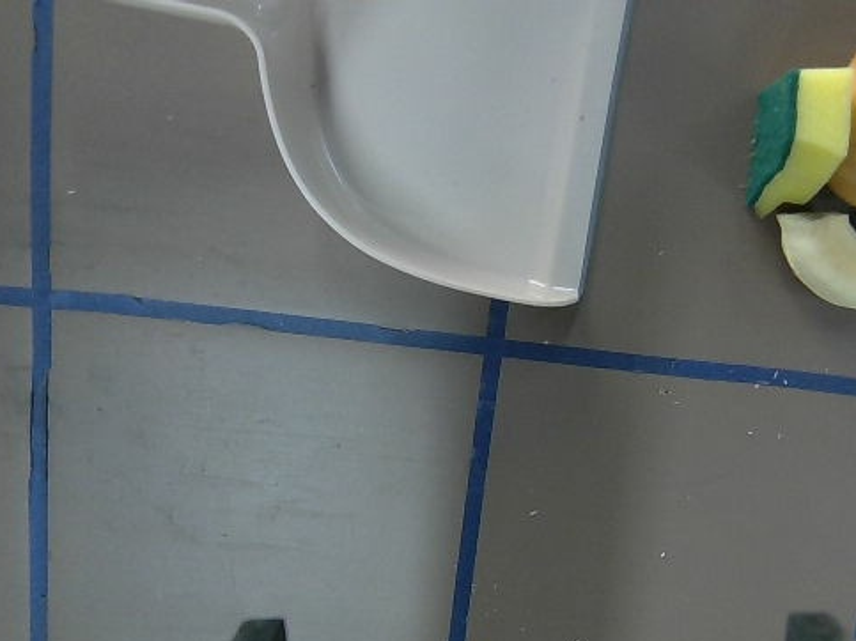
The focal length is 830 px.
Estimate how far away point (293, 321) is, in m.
0.439
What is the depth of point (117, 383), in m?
0.443
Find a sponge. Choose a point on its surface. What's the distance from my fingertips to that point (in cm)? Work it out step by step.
Where the fingertips would meet: pixel (536, 623), depth ≈ 15.9 cm
Sponge: pixel (803, 119), depth ≈ 38.4 cm
Forward = object depth - fingertip depth = 38.4 - 15.9 = 22.5 cm
Right of the fingertips ≈ 14.0 cm
Down from the fingertips ≈ -18.0 cm
Straight-line distance = √(forward² + right² + down²) = √(22.5² + 14.0² + (-18.0)²) = 32.0 cm
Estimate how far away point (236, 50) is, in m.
0.408
